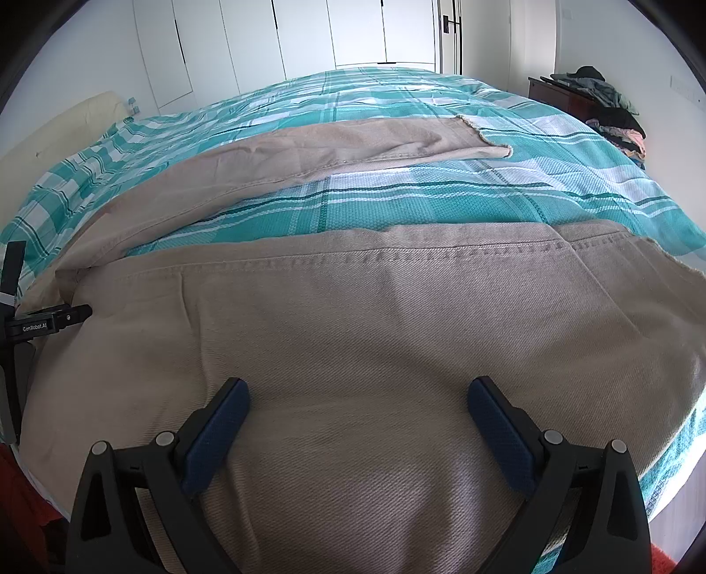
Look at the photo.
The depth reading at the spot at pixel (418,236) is 16.6 cm.
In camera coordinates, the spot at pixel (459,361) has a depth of 11.5 cm.
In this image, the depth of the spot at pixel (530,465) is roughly 5.7 cm.
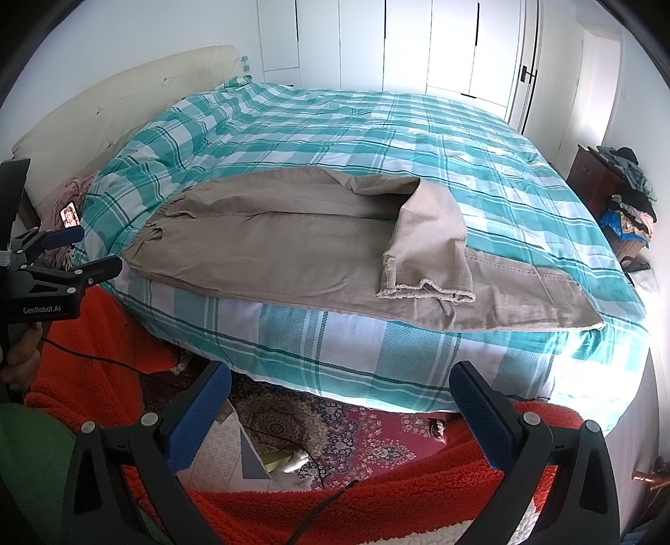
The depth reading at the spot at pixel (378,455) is 54.5 cm.
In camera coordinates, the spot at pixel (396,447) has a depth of 55.4 cm.
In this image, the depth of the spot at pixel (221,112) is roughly 84.6 cm.
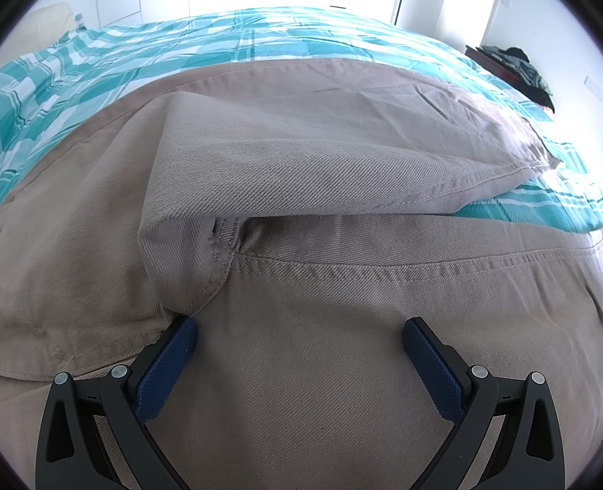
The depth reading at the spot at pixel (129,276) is 8.9 cm.
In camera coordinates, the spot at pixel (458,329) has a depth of 8.8 cm.
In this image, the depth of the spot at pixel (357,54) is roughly 27.1 cm.
